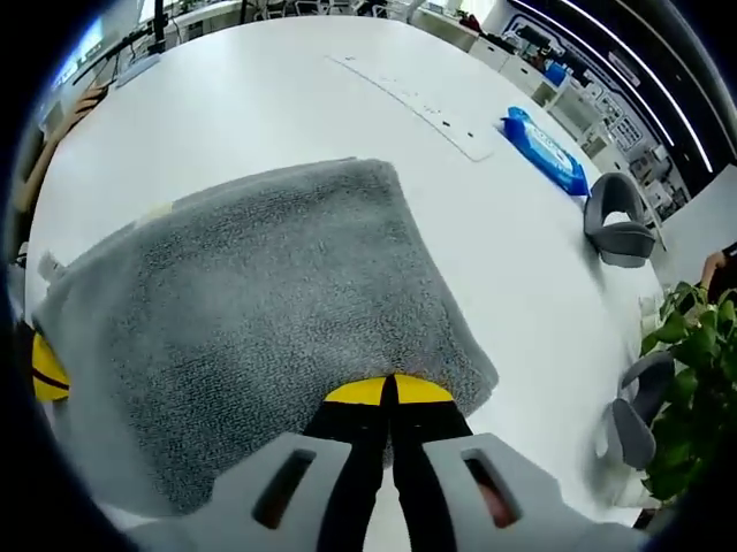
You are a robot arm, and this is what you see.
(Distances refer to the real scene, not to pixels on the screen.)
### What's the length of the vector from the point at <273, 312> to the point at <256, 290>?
It's about 15 millimeters.

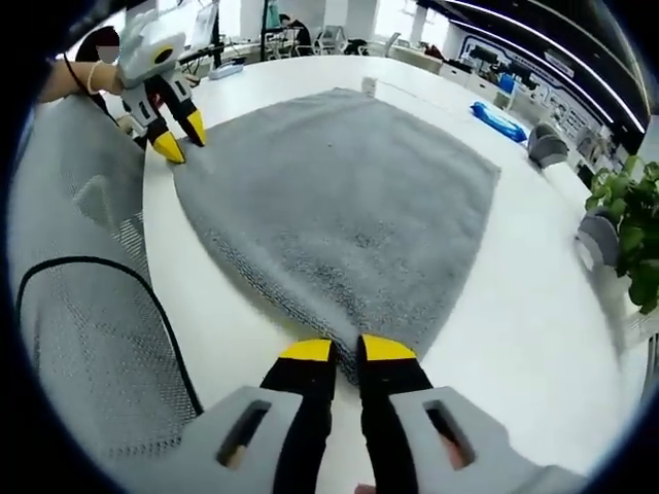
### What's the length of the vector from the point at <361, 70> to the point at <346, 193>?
It's about 628 millimeters.

